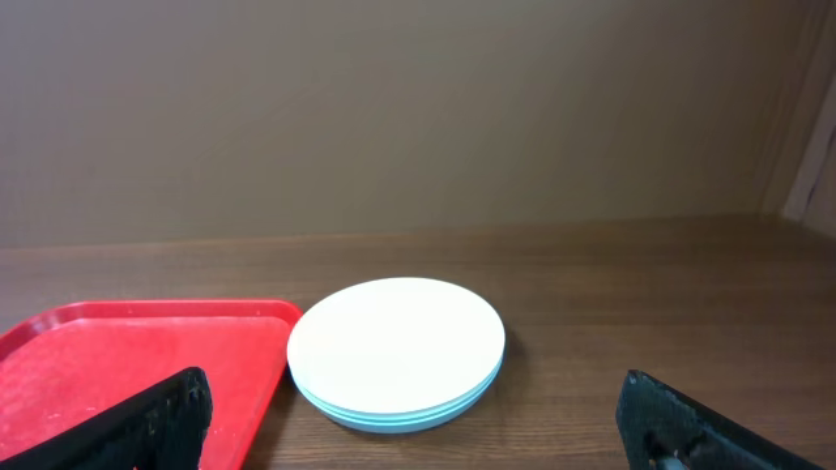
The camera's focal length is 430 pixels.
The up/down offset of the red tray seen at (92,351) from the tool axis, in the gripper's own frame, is 19.6 cm down.
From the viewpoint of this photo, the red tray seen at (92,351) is 39.8 cm away.
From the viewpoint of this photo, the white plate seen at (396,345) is 37.2 cm away.
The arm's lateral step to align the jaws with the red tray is 30.7 cm to the left.
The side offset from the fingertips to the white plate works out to 1.7 cm to the left.
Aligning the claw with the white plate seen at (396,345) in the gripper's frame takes 1.7 cm to the left and 17.3 cm down.
